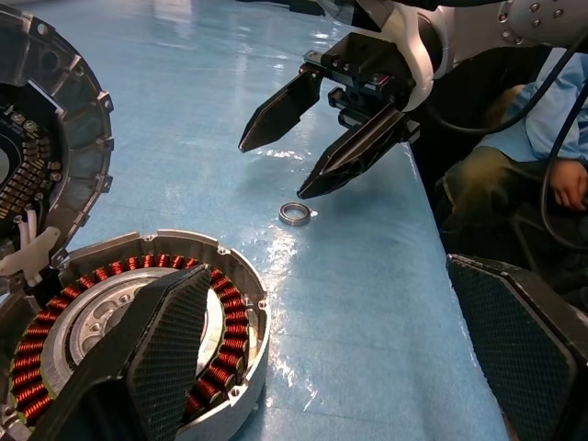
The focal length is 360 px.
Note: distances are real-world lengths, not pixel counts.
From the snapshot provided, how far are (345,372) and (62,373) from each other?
10.0cm

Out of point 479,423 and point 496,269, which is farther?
point 479,423

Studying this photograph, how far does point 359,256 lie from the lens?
20.0 cm

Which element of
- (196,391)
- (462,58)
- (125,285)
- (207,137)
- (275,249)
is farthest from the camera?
(207,137)

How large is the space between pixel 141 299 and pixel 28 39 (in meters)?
0.078

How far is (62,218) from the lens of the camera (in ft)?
0.424

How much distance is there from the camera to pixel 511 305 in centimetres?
7.4

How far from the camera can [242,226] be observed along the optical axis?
206mm

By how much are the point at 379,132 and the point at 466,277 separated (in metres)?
0.135

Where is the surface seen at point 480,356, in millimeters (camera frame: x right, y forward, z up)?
(45, 88, -32)

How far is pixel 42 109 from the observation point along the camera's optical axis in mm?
109

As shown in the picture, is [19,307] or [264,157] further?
[264,157]

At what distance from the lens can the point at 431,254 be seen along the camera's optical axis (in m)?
0.210

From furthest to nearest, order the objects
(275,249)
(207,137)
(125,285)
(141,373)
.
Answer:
(207,137) → (275,249) → (125,285) → (141,373)

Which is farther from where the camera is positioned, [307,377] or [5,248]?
[307,377]

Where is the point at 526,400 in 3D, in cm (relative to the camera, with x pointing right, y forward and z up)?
(4.5, 7.1, -3.4)

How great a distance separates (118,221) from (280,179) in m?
0.105

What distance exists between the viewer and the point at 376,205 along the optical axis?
0.238m

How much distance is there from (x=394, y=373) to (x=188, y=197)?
147 millimetres

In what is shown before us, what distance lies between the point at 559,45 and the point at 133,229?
29.0 cm

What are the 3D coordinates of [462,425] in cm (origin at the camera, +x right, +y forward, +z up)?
(6.3, 13.8, -7.7)

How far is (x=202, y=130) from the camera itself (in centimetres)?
29.8

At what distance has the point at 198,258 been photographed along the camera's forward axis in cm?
15.3
